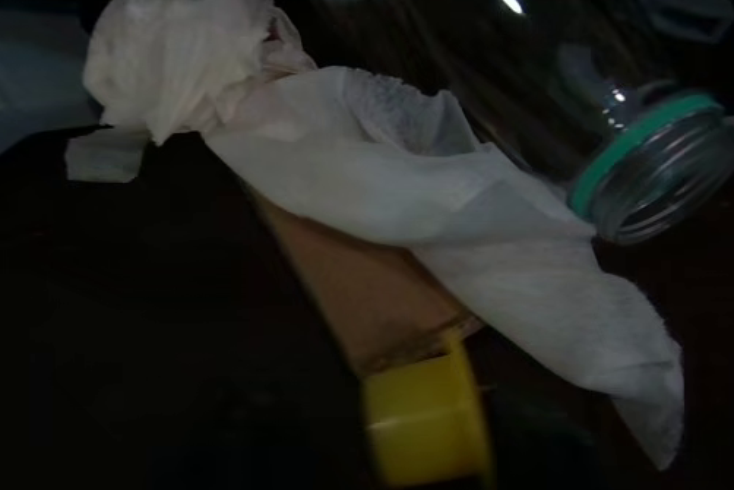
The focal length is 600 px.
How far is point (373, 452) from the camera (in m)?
0.099
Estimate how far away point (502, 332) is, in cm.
13.8
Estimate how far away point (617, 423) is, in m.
0.114
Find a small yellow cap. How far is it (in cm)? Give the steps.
Position in the image: (427, 419)
Edge pixels: (368, 433), (481, 408)
Span in pixels = √((481 - 368)² + (433 - 408)²) = 116 px
Real span ≈ 1.8 cm
Depth = focal length · real span / span in pixels = 600 · 1.8 / 116 = 9.3 cm
